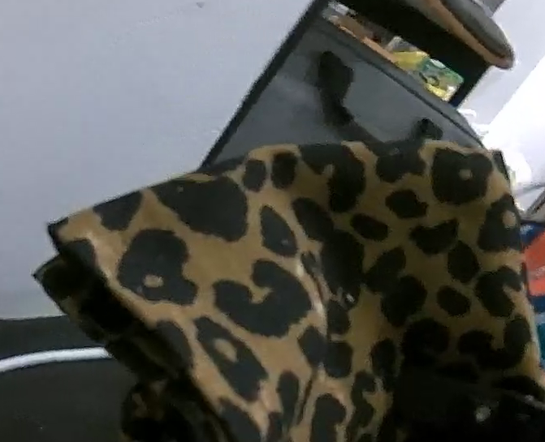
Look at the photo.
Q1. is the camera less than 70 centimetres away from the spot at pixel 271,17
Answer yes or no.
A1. yes

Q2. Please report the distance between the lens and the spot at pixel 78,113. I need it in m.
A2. Roughly 0.297 metres from the viewpoint.

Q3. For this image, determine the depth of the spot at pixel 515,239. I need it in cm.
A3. It's 17.7 centimetres away.

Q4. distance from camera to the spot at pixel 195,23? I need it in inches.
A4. About 12.0 inches.

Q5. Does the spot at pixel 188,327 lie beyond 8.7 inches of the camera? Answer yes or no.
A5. no

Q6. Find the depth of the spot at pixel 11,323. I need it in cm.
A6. Looks like 34.4 centimetres.

